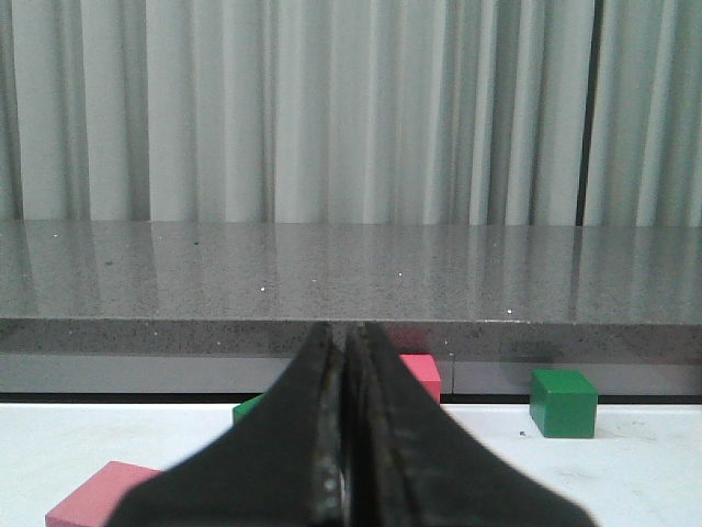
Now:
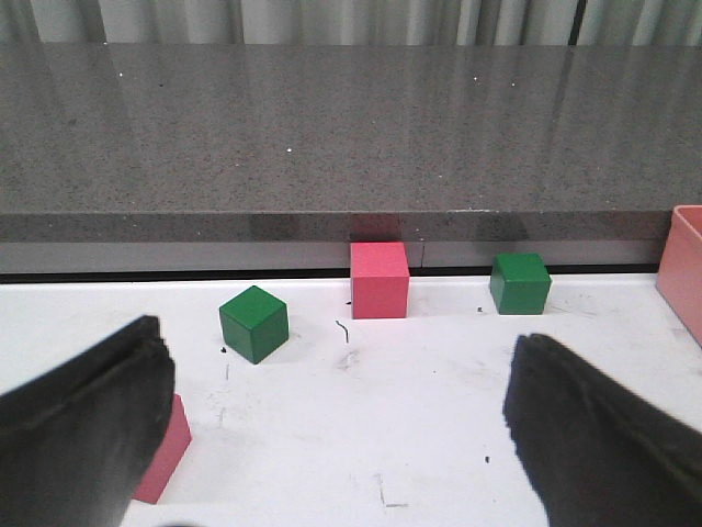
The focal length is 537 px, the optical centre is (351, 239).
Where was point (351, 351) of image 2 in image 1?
hidden
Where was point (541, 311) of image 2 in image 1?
[591, 434]
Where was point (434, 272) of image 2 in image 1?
[466, 400]
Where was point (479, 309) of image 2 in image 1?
[522, 432]
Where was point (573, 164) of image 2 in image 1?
[599, 293]
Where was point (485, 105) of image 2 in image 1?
[503, 257]
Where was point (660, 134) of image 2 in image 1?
[682, 276]
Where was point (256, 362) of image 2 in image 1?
hidden
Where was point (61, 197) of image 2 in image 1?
[87, 307]
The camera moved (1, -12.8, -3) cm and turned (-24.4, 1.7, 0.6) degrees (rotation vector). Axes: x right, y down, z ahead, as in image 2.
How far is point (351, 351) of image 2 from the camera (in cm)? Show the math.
Same point in image 1: hidden, so can't triangulate
Depth ≈ 54.7 cm
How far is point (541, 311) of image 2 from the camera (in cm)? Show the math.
Same point in image 1: (591, 434)
Lens distortion: small
With the camera's turn undone = (591, 434) rotated by (24.4, -1.7, -0.6) degrees = (560, 194)
Shift in y = 194 − 311 = -117 px
Pixels from centre = 194 − 239 = -45 px
Depth = (focal length × move down − pixels from centre × move ahead) ÷ shift = (537 × (-12.8) − (-45) × (-3)) ÷ (-117) = (-6873.6 − 135) ÷ (-117) = -7008.6 ÷ (-117) = 59.9 cm
